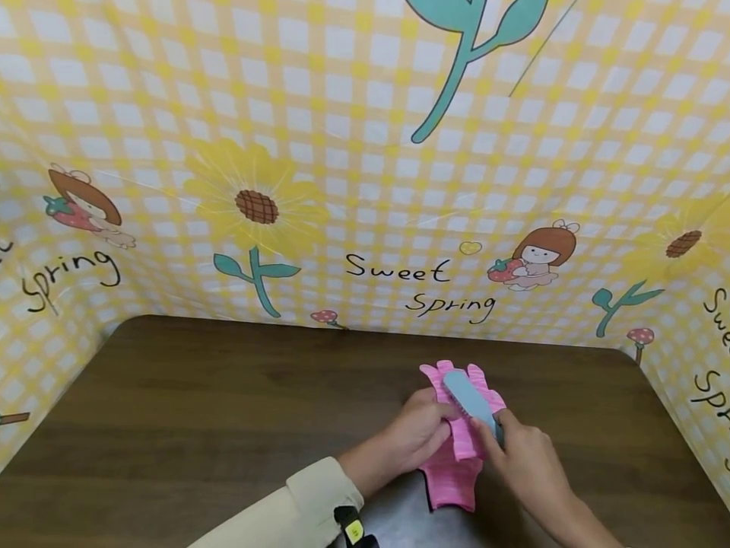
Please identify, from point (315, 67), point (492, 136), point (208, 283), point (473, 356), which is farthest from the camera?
point (473, 356)

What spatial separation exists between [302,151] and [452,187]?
0.177m

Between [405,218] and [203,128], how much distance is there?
0.253 m

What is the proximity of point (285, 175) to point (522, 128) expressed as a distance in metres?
0.272

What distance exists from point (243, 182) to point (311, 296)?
24.0cm

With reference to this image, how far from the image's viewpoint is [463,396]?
0.481 m

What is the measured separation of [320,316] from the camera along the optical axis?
683mm

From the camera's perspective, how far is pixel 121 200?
1.636 feet

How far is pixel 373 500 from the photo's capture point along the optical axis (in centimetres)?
51.7

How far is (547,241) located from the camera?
517 mm

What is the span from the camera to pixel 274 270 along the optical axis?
0.601m

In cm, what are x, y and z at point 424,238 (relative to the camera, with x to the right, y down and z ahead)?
(8.1, -5.4, 50.2)

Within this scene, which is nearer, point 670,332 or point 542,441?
point 542,441

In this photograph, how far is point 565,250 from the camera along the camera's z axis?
525mm

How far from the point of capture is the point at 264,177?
18.08 inches

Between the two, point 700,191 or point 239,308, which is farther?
point 239,308

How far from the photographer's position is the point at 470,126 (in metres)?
0.379

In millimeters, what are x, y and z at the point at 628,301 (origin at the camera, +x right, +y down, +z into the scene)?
(469, 55, 617)

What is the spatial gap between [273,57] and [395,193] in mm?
190

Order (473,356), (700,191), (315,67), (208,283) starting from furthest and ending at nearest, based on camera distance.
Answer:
(473,356), (208,283), (700,191), (315,67)

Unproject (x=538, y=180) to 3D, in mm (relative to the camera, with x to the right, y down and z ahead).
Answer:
(211, -127, 433)

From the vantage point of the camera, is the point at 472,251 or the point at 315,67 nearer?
the point at 315,67

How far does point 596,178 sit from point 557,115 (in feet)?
0.393
